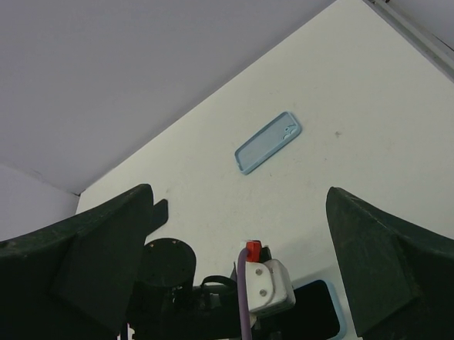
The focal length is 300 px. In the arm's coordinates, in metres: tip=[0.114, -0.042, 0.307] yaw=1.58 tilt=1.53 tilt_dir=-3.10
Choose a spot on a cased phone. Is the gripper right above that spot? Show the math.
Cased phone: pixel (320, 309)
Going straight down, the gripper lands at: (406, 300)
Offset right in the image ≈ -0.105 m
Offset up in the image ≈ 0.002 m
Image right, in the arm's axes = (cos(yaw), sin(yaw)) = (cos(1.58), sin(1.58)) = (-0.009, 1.000)
Image up, in the arm's axes = (-sin(yaw), cos(yaw)) = (-1.000, -0.009)
Move = offset right · image right + offset up · image up = -0.105 · (-0.009, 1.000) + 0.002 · (-1.000, -0.009) = (-0.001, -0.105) m
Goal = tip + move = (0.114, -0.042) + (-0.001, -0.105) = (0.113, -0.147) m
Length of the move = √((-0.001)² + (-0.105)²) = 0.105 m
Lined up (within 0.02 m)? 0.105 ≥ 0.02, so no
